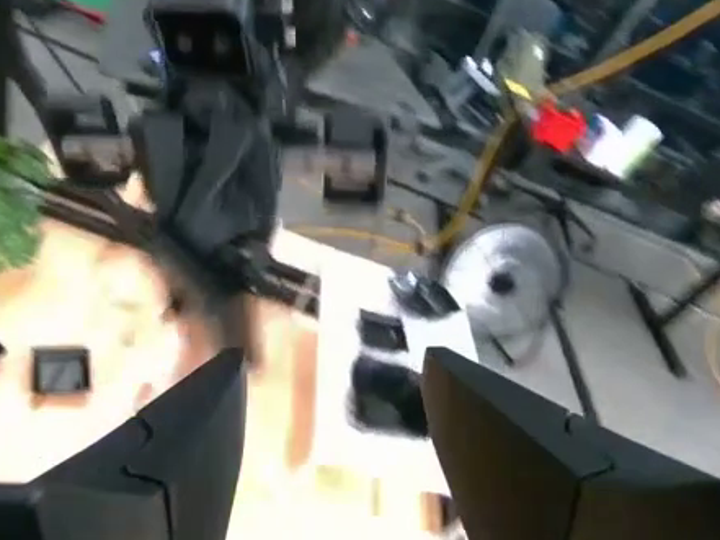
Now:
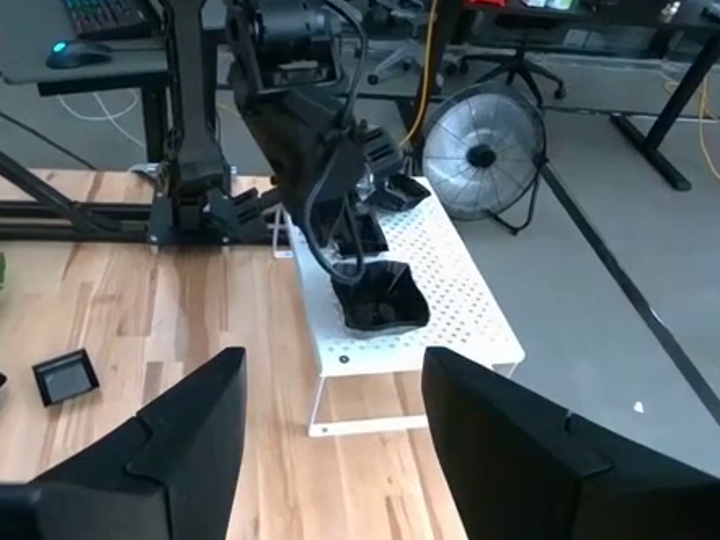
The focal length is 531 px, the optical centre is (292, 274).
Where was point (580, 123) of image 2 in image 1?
[601, 281]
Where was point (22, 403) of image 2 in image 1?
[11, 381]
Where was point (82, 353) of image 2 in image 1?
[85, 351]
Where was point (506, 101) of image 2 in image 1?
[540, 240]
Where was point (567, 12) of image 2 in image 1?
[618, 178]
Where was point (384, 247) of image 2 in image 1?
[404, 346]
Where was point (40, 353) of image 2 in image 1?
[44, 337]
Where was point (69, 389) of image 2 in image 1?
[60, 382]
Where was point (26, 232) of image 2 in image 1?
[71, 216]
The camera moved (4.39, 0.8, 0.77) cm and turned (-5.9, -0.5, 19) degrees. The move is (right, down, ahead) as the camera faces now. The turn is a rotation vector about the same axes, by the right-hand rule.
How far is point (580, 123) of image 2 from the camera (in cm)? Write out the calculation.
Same point in image 1: (601, 281)
Lens distortion: small
Corrected for the turn = (601, 281) rotated by (5.9, 0.5, -19) degrees = (588, 123)
Shift in x = 588 - 580 = 8 px, too small to triangulate
Estimated depth: about 318.3 cm
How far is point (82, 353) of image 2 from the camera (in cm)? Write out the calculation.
Same point in image 1: (85, 351)
Lens distortion: small
Corrected for the turn = (85, 351) rotated by (5.9, 0.5, -19) degrees = (120, 358)
Shift in x = 120 - 82 = 38 px
Pixels from centre = 120 - 292 = -172 px
Depth = (focal length * move right - pixels from centre * move ahead) / shift = (531 * 4.39 - (-172) * 0.77) / 38 = (2331.09 - (-132.44)) / 38 = 2463.53 / 38 = 64.8 cm
